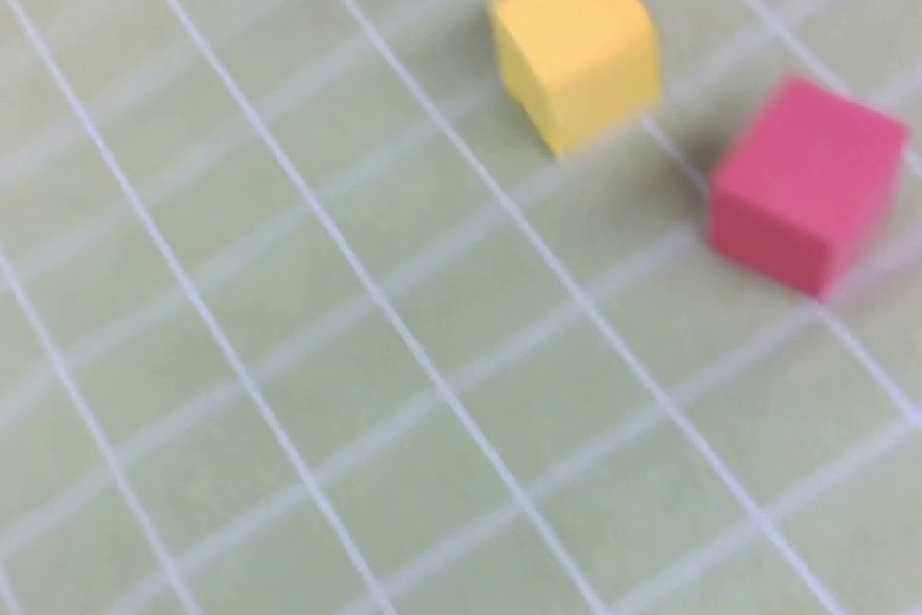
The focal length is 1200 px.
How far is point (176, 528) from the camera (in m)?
0.349
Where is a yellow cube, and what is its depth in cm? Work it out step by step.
Pixel: (576, 46)
Endpoints: (506, 88), (648, 12)
Span in the image = √((648 - 506)² + (88 - 12)²) = 161 px
True span ≈ 4.9 cm
Distance from the camera = focal length · true span / span in the image = 1200 · 4.9 / 161 = 36.5 cm
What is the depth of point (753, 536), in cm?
31.0
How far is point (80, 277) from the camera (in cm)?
38.8
